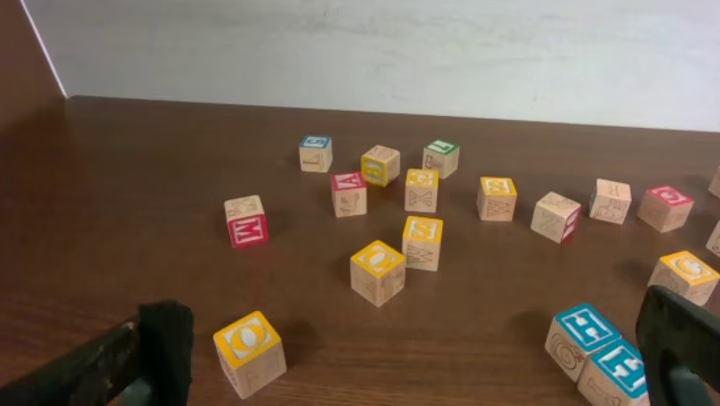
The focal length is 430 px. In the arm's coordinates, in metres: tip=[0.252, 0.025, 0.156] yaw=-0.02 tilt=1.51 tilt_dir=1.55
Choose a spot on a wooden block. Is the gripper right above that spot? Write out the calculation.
Wooden block: at (377, 266)
Spot straight below the gripper: below the picture
Offset right in the picture ≈ -0.013 m
Offset up in the picture ≈ 0.168 m
Picture right, in the arm's axes = (cos(yaw), sin(yaw)) = (cos(-0.02), sin(-0.02)) = (1.000, -0.020)
Picture up, in the arm's axes = (-sin(yaw), cos(yaw)) = (0.020, 1.000)
Move = offset right × picture right + offset up × picture up = -0.013 × (1.000, -0.020) + 0.168 × (0.020, 1.000) = (-0.010, 0.168) m
Goal = tip + move = (0.252, 0.025) + (-0.010, 0.168) = (0.242, 0.193) m
Distance to move = √((-0.010)² + 0.168²) = 0.168 m
Lined up (within 0.02 m)? 0.168 ≥ 0.02, so no
